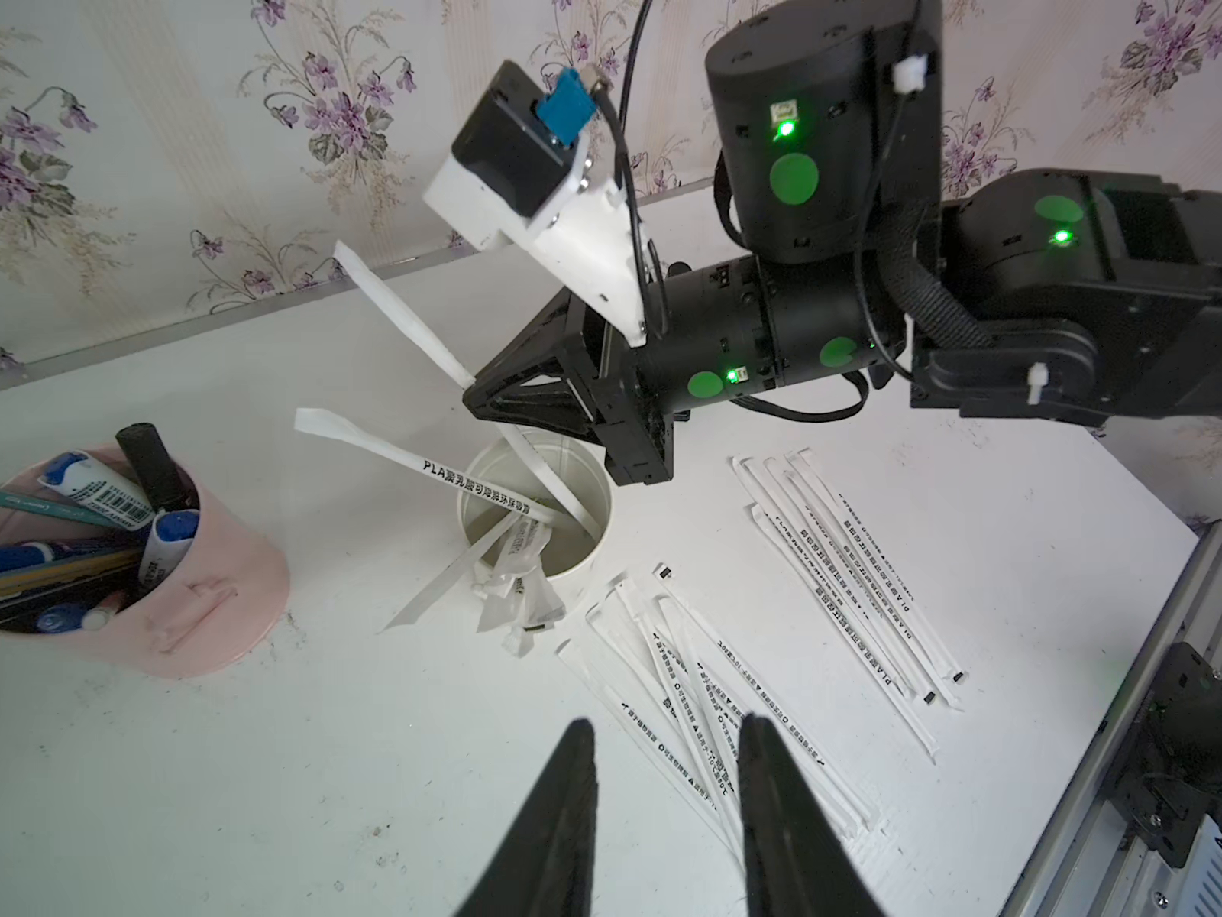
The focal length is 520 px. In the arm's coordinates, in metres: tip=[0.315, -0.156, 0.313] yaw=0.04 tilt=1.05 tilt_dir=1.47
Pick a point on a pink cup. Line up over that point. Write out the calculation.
Pink cup: pixel (218, 603)
Spot straight below the gripper: (571, 785)
Offset right in the image ≈ -0.207 m
Offset up in the image ≈ 0.078 m
Image right, in the arm's axes = (cos(yaw), sin(yaw)) = (cos(0.04), sin(0.04)) = (0.999, 0.040)
Image up, in the arm's axes = (-sin(yaw), cos(yaw)) = (-0.040, 0.999)
Move = offset right · image right + offset up · image up = -0.207 · (0.999, 0.040) + 0.078 · (-0.040, 0.999) = (-0.210, 0.070) m
New position = tip + move = (0.315, -0.156) + (-0.210, 0.070) = (0.105, -0.086) m
Length of the move = √((-0.210)² + 0.070²) = 0.221 m
Lined up already (within 0.02 m)? 0.221 ≥ 0.02, so no
